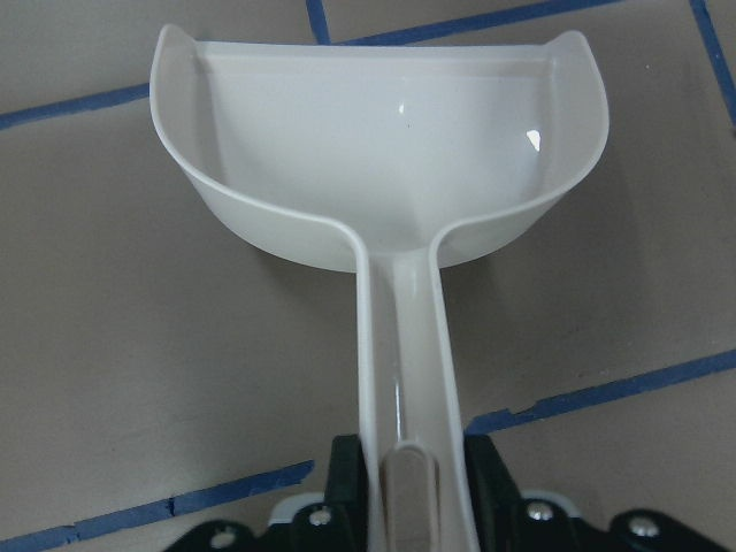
distance from camera to the surface at <16, 327>: 12in.
the surface at <8, 431> depth value: 11in.
measured distance the surface at <214, 79> to the surface at <397, 482>: 9in.
spatial distance the surface at <258, 391> to the surface at <649, 526>: 9in.
the surface at <397, 482> observed depth: 6in.
camera-nearest of the surface at <649, 526> and the surface at <568, 186>: The surface at <649, 526>.
the surface at <258, 391> camera distance: 12in.
measured depth of the surface at <214, 79>: 12in.
